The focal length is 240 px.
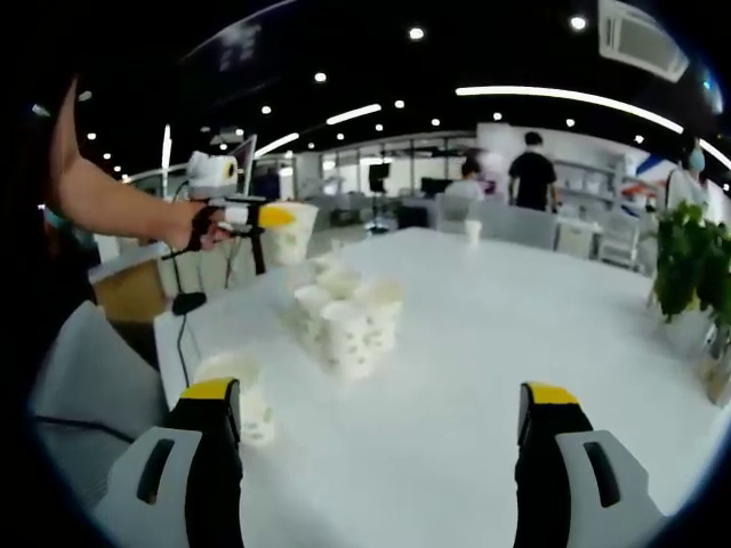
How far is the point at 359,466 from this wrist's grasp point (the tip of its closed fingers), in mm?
126

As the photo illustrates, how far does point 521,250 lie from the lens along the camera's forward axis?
2.762ft

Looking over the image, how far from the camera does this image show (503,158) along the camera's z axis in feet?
8.156

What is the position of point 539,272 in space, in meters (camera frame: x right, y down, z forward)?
(0.496, -0.017, 0.611)

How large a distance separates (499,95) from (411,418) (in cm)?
493.5

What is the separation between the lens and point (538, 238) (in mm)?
879

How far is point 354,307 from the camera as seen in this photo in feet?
0.950

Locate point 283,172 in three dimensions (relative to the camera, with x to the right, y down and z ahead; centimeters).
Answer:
(-223.7, -254.4, 515.5)

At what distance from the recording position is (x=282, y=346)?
0.343m

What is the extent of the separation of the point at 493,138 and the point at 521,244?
4219 millimetres

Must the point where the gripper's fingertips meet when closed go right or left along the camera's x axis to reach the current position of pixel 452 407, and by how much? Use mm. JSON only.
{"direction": "right", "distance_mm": 74}

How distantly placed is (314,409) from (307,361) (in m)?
0.088

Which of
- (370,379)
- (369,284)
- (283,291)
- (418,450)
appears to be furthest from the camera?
(283,291)

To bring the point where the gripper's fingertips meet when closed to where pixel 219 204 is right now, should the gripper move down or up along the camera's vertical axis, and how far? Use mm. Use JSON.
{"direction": "up", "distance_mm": 157}

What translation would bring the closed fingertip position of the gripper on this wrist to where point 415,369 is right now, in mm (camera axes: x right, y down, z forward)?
(40, 64, 169)

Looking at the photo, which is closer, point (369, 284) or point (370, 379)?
point (370, 379)

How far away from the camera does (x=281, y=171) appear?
16.826ft

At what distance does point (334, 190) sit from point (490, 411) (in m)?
5.762

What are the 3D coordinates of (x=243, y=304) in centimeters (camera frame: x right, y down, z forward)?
(-28.9, 5.8, 47.0)

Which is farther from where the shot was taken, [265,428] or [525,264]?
[525,264]

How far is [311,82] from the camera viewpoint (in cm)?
269.2

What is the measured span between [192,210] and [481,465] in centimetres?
46.5

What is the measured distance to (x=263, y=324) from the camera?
39.8cm

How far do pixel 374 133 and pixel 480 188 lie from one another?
156.58 inches

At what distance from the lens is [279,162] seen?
16.598 ft

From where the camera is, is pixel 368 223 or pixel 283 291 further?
pixel 368 223

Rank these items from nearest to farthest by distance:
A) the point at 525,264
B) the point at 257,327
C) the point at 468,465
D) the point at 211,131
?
the point at 468,465 → the point at 257,327 → the point at 525,264 → the point at 211,131
